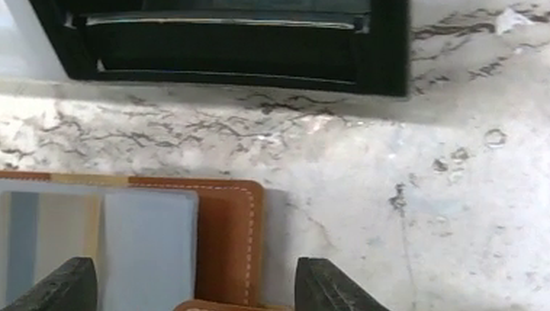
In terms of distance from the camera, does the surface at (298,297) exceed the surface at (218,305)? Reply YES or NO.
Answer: NO.
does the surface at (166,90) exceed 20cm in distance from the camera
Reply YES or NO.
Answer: YES.
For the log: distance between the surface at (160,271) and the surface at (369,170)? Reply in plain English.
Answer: Taking depth into account, the surface at (160,271) and the surface at (369,170) are 7.9cm apart.
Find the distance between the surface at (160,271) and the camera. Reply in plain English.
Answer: The surface at (160,271) sits 21.0cm from the camera.
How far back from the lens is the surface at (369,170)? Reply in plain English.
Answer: The depth of the surface at (369,170) is 21.9cm.
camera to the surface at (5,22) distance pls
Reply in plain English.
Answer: Seen from the camera, the surface at (5,22) lies at a depth of 21.7cm.
